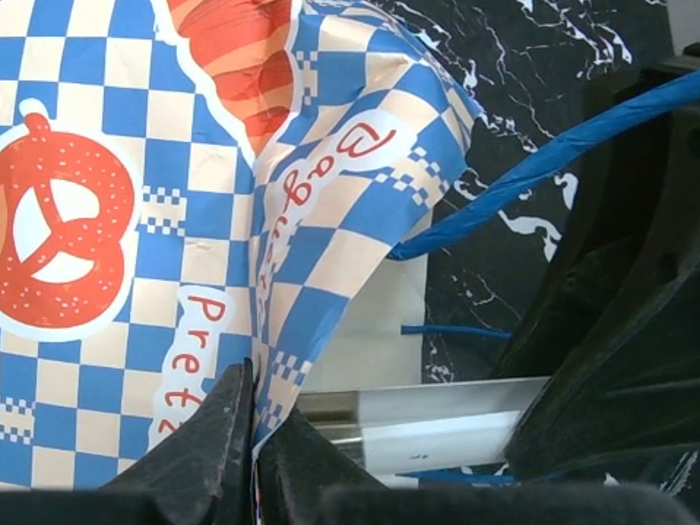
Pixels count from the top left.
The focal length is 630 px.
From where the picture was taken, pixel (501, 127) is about 44.6 cm away.
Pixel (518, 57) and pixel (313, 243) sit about 39.5 cm from each other.
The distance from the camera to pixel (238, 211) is 15.1 cm.
